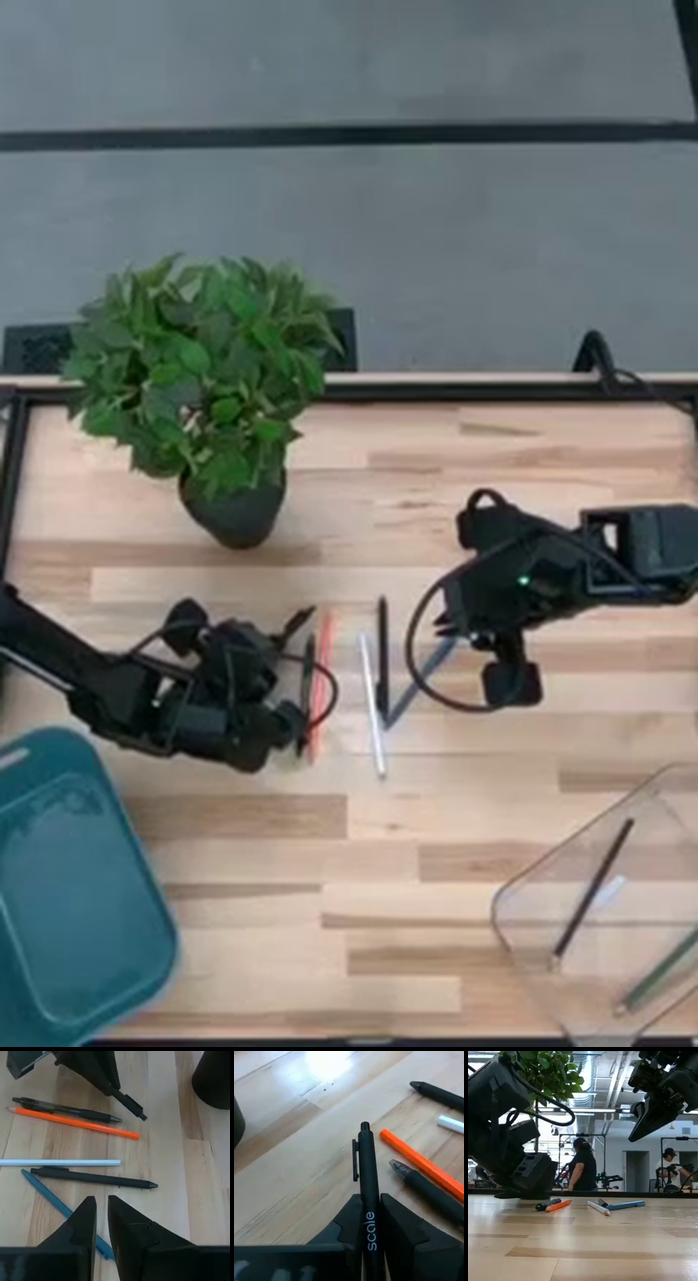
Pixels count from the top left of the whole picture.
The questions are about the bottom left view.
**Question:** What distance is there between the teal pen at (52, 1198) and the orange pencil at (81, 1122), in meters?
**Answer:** 0.104 meters

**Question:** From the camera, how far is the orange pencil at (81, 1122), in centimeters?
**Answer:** 26.0 centimeters

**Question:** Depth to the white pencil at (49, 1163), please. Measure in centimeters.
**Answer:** 23.1 centimeters

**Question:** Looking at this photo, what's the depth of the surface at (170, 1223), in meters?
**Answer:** 0.244 meters

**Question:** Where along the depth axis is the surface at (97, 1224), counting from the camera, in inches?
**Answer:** 8.8 inches

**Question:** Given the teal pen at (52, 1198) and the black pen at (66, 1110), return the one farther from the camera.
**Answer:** the black pen

